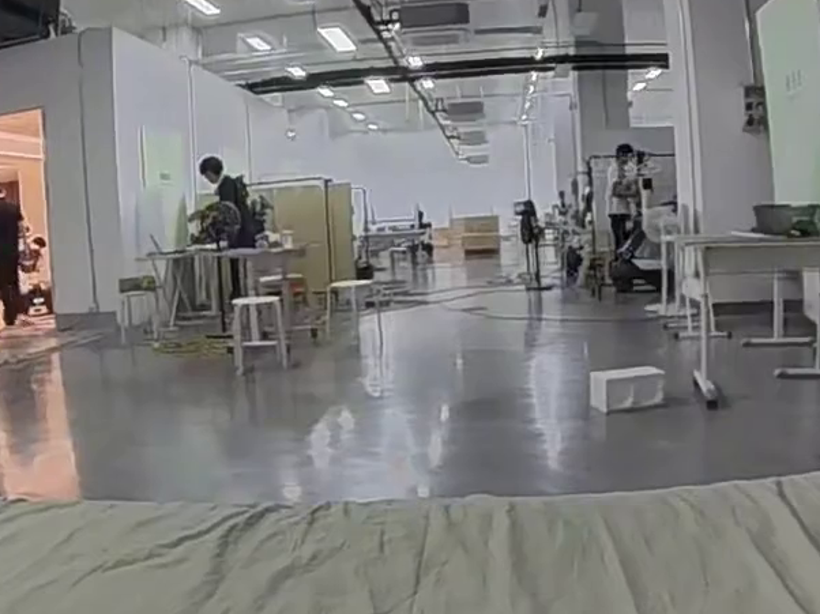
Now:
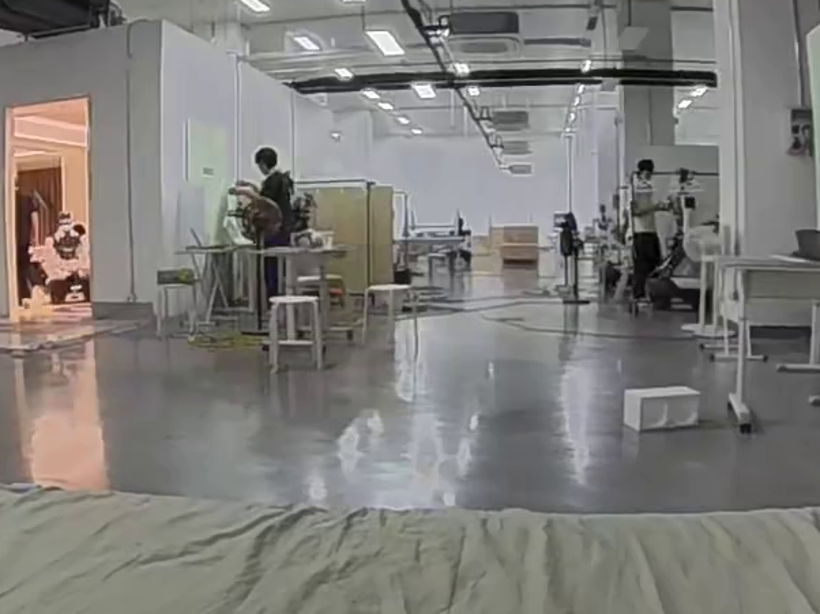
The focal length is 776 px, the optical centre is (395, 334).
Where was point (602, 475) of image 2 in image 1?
[574, 459]
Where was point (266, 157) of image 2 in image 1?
[211, 164]
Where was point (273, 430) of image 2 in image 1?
[242, 432]
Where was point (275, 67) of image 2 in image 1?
[228, 69]
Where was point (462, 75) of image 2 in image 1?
[415, 68]
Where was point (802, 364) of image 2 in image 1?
[767, 338]
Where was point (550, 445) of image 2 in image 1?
[521, 432]
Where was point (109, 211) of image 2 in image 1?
[68, 222]
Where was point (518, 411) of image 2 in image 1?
[487, 400]
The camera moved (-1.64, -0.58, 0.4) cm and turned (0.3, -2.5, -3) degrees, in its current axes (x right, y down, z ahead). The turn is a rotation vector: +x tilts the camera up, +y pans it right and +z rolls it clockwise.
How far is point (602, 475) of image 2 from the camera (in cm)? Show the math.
Match in image 1: (574, 459)
Lens distortion: small
With the camera's turn undone = (574, 459) rotated by (-0.3, 2.5, 3) degrees = (603, 475)
Shift in x = 603 - 602 = 1 px, too small to triangulate
Depth ~ 271.5 cm
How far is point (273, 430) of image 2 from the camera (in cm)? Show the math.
Match in image 1: (242, 432)
Lens distortion: small
With the camera's turn undone = (242, 432) rotated by (-0.3, 2.5, 3) degrees = (272, 428)
Shift in y = 428 - 430 = -2 px, too small to triangulate
Depth ~ 353.9 cm
